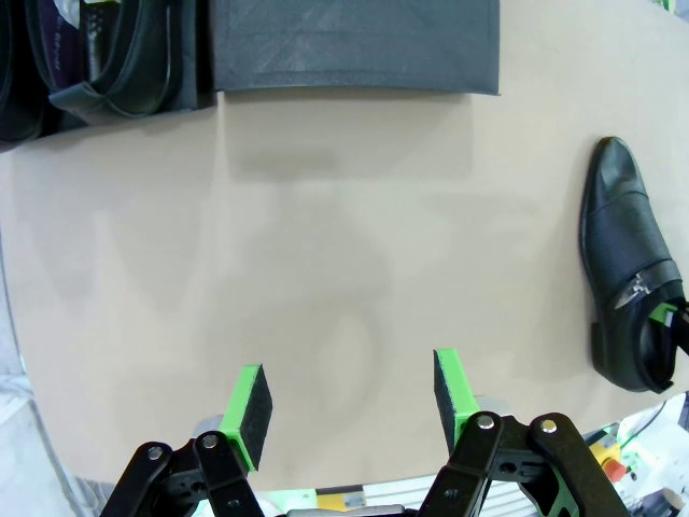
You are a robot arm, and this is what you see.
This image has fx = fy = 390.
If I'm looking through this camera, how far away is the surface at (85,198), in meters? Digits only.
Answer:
0.299
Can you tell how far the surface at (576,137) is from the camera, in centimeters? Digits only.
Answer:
34.8
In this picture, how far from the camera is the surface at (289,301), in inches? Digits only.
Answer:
13.4
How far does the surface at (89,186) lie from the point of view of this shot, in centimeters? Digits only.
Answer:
29.8
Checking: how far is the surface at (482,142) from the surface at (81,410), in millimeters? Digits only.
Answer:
492
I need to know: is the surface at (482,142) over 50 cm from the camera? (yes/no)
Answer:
no
